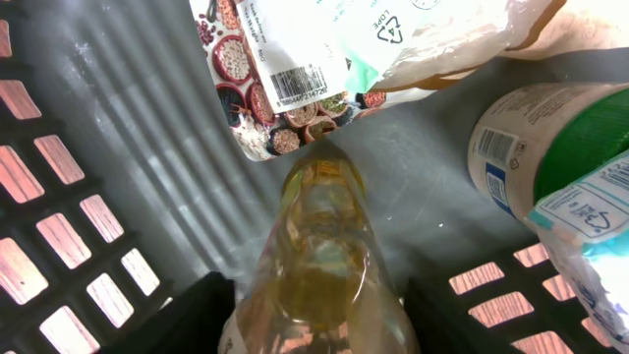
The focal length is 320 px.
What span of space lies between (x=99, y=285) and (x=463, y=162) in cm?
19.4

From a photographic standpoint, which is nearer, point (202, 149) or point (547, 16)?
point (547, 16)

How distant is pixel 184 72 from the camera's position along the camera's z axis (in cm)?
16.8

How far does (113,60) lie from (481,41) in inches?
7.06

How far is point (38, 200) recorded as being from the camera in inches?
5.54

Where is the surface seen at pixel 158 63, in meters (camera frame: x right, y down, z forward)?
(-0.082, -0.060, 0.167)

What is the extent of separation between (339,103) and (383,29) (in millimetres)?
43

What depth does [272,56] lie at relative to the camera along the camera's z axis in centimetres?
13.8

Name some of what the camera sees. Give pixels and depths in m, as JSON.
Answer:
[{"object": "white-and-green tub", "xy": [551, 147], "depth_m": 0.109}, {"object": "grey basket", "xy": [118, 128], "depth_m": 0.176}, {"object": "printed pouch", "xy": [285, 84], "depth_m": 0.142}]

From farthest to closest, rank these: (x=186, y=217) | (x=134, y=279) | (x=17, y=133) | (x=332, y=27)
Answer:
1. (x=186, y=217)
2. (x=134, y=279)
3. (x=17, y=133)
4. (x=332, y=27)

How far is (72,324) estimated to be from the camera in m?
0.133

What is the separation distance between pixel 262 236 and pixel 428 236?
99 mm

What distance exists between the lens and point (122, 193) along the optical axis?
180 millimetres

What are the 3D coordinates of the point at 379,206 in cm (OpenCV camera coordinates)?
(3.7, 1.7, 18.4)

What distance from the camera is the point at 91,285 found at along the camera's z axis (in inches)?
5.77

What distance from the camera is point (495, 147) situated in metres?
0.140

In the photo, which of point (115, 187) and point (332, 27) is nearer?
point (332, 27)

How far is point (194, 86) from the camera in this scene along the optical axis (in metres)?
0.170
